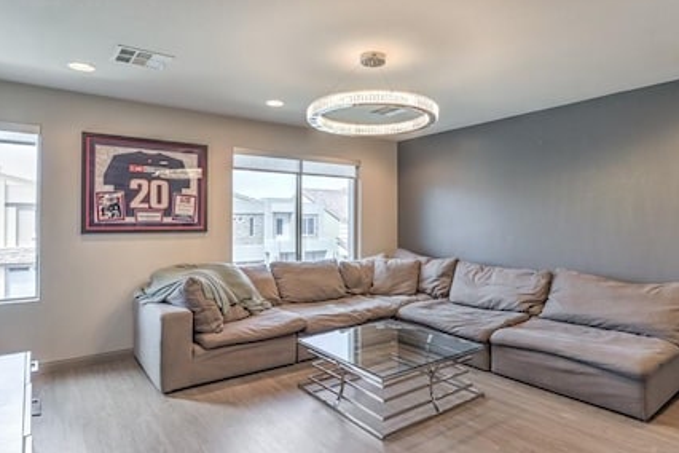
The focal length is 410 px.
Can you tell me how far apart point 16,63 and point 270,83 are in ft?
5.88

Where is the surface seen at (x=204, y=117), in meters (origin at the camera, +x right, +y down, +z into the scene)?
(-1.39, -1.14, 4.33)

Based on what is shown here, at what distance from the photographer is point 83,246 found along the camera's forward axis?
373 cm

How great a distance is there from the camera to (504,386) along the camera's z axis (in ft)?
10.3

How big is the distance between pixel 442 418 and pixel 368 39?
2440 millimetres

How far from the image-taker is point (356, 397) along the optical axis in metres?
2.93

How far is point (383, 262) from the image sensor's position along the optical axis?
5.03 m

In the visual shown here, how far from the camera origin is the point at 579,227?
3942 mm

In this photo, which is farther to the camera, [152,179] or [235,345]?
[152,179]

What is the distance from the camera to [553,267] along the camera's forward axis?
4158mm

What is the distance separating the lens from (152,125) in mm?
4043

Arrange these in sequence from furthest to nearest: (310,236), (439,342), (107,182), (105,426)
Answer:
(310,236) > (107,182) > (439,342) > (105,426)

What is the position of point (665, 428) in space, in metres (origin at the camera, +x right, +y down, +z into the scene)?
(1.98, 1.22, 2.48)

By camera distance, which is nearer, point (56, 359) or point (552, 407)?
point (552, 407)

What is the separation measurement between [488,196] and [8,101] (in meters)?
4.67

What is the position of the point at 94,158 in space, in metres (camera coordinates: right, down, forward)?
(-2.18, -0.61, 3.75)

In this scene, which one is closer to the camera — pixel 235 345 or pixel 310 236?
pixel 235 345

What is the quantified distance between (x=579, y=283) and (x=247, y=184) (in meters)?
3.48

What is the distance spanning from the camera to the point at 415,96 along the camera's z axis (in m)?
2.56

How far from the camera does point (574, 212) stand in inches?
156

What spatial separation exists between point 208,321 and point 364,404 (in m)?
1.34

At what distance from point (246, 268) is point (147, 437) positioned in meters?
2.06

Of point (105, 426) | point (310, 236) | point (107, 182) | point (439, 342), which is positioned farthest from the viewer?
point (310, 236)
